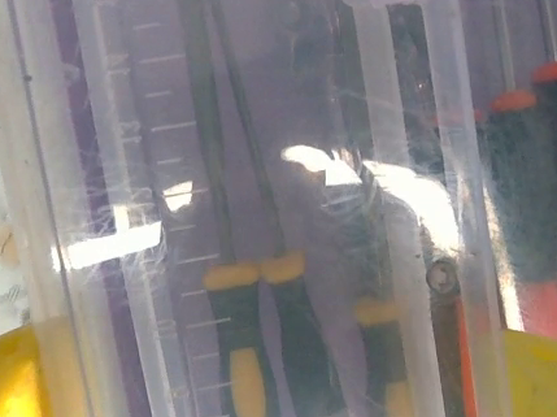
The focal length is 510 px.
Still short of the screwdriver seen at 555,82 after the jaws advance 50 millimetres straight ahead? True or false?
True
on the wrist cam picture how far up or down is the screwdriver seen at 555,82 from where the fingers aim
In millimetres, please. Roughly is fine.
Up by 33 millimetres
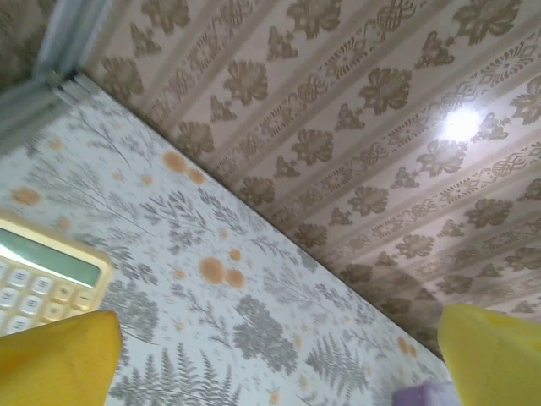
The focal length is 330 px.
Still short of the yellow calculator after the jaws advance 430 millimetres straight ahead? True or false?
False
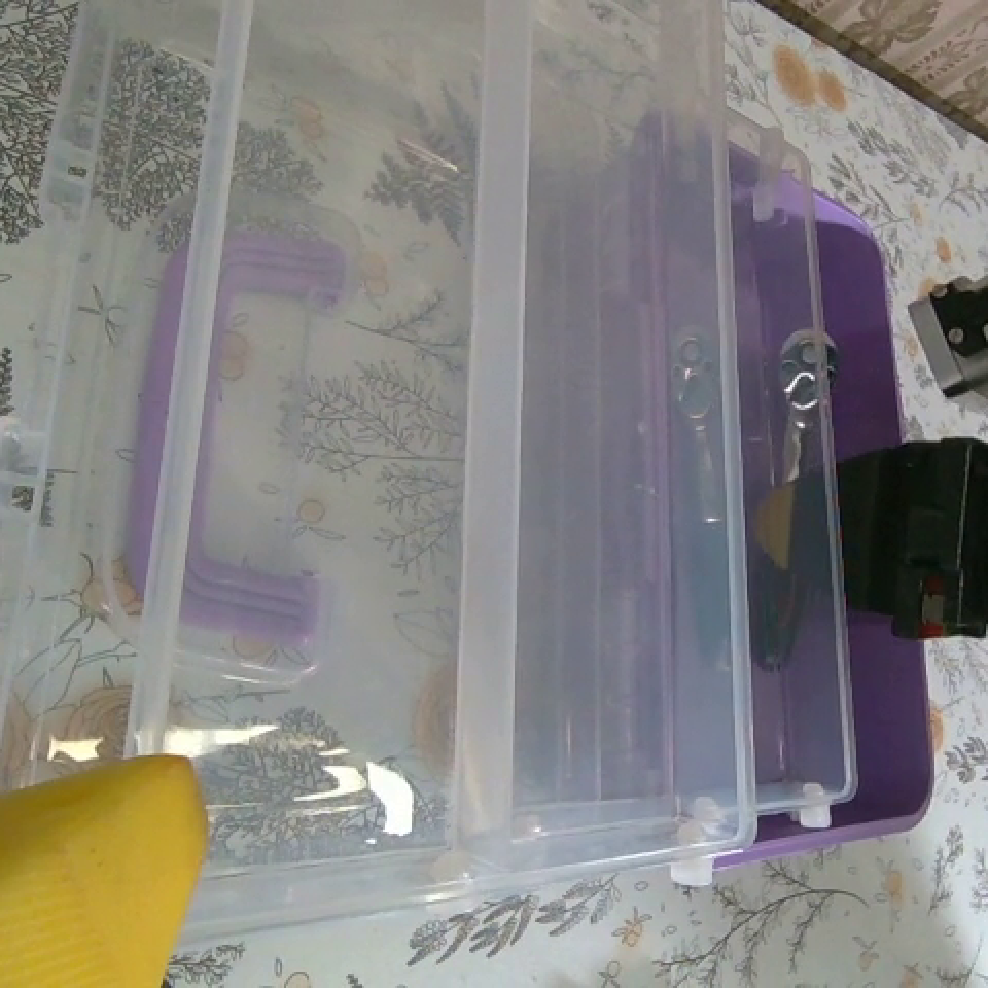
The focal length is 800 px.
Still short of the lid seen at 363,515 after the jaws advance 70 millimetres straight ahead? True or false?
True
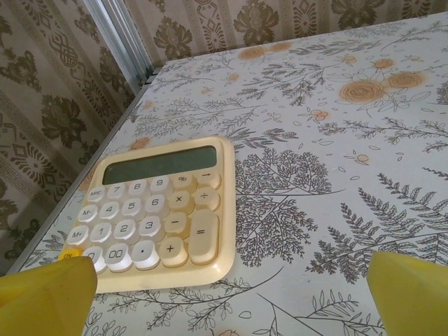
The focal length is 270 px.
Still short of the calculator after the jaws advance 42 millimetres straight ahead? True or false?
True
